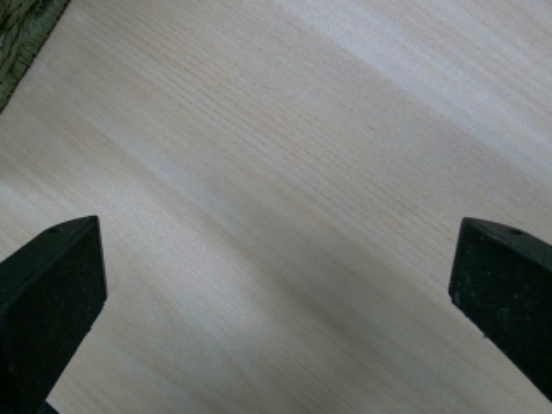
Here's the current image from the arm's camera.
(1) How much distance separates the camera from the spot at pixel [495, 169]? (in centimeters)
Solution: 14 centimeters.
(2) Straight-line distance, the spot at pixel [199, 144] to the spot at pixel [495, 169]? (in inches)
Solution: 4 inches.
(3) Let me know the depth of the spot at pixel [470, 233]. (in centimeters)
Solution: 9 centimeters.
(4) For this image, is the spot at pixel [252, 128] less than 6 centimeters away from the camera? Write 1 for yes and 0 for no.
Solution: 0
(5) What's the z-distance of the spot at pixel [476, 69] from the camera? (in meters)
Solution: 0.14 meters.
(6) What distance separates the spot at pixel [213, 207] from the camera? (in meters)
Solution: 0.15 meters.
